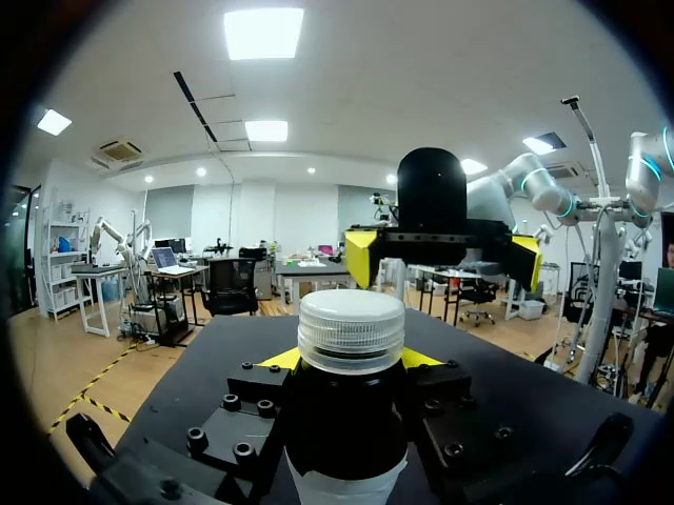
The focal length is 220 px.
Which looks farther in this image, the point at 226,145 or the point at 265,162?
the point at 265,162

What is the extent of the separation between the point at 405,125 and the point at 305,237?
254.4cm

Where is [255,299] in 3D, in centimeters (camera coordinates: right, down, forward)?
(-75.9, 33.3, 177.3)

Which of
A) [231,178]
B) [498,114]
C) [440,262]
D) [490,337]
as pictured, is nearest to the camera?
[440,262]

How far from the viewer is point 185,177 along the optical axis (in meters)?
2.82

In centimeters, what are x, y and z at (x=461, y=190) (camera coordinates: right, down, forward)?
(11.9, -7.1, 19.7)

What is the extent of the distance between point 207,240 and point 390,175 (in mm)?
3353

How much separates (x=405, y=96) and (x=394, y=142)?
96.3 cm

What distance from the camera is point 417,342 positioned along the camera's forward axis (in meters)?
0.49

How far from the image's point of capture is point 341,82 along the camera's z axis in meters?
1.43

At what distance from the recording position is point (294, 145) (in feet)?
8.52

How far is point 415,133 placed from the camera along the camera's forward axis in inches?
88.65

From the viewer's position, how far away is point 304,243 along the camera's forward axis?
3948 millimetres

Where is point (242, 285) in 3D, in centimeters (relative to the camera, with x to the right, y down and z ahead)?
(-85.1, 21.2, 172.1)

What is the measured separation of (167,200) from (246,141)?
2.20 meters

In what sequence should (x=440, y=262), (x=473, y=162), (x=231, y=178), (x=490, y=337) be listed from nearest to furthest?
1. (x=440, y=262)
2. (x=490, y=337)
3. (x=473, y=162)
4. (x=231, y=178)

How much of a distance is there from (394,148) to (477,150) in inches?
47.74

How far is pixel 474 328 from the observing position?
2.50 m

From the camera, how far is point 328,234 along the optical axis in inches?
160.45

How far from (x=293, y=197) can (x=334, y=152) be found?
4.241 feet

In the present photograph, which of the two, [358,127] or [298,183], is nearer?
[358,127]

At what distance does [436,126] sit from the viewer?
205.9cm

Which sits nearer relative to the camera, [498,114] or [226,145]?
[498,114]
